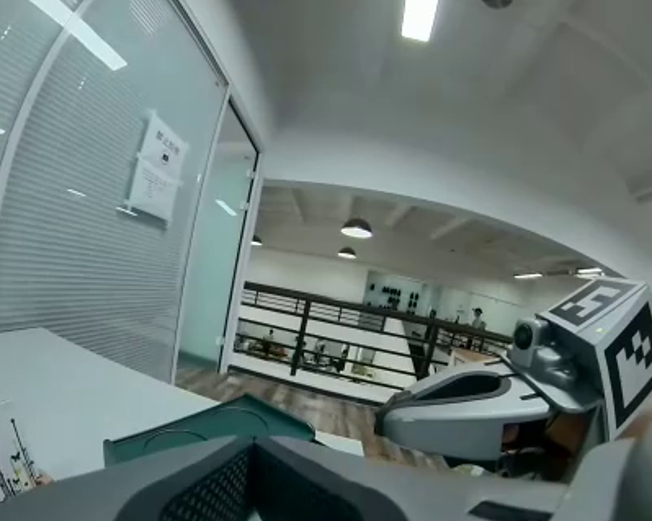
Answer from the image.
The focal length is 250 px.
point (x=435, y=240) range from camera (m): 4.38
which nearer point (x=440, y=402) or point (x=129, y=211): point (x=440, y=402)
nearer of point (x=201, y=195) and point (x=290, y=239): point (x=201, y=195)
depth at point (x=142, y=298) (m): 1.01
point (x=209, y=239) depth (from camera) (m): 1.77
